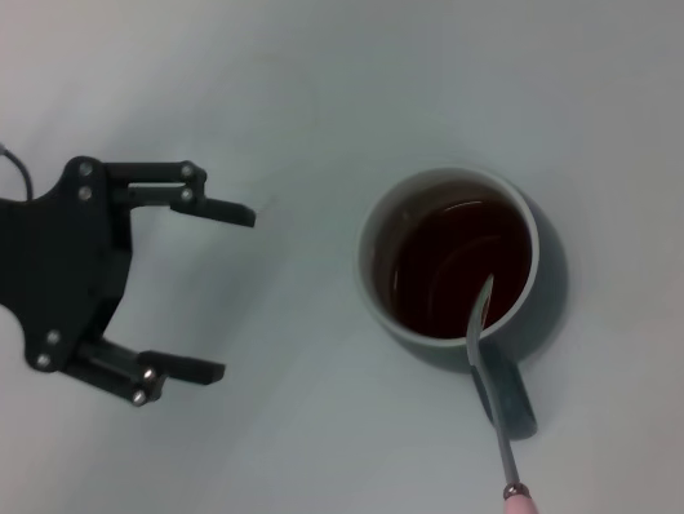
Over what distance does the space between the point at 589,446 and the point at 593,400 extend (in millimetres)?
21

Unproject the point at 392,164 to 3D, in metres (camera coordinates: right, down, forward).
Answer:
(0.028, -0.051, 0.431)

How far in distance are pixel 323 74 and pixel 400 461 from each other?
0.22 metres

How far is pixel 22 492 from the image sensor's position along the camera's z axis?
18.27 inches

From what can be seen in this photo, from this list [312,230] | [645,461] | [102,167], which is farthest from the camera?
[312,230]

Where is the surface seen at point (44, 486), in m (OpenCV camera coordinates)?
(-0.173, 0.133, 0.460)

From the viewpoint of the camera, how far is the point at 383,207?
1.238 ft

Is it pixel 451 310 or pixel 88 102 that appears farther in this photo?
pixel 88 102

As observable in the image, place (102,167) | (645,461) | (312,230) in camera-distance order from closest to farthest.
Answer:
(102,167)
(645,461)
(312,230)

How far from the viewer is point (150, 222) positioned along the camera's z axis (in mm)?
476

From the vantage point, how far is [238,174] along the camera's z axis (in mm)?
463

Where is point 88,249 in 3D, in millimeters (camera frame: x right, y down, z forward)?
(-97, -3, 302)

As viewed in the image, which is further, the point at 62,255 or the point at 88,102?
the point at 88,102

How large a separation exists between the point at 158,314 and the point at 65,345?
16.3 centimetres

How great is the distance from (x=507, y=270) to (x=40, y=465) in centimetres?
29.5

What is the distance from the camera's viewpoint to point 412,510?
1.269 ft

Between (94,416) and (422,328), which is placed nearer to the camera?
(422,328)

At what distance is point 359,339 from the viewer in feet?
1.37

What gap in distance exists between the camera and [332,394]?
1.359ft

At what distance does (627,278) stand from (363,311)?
0.13 meters

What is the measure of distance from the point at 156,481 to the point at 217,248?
0.440 feet

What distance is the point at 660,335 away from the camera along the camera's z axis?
368mm

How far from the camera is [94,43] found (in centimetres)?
52.0
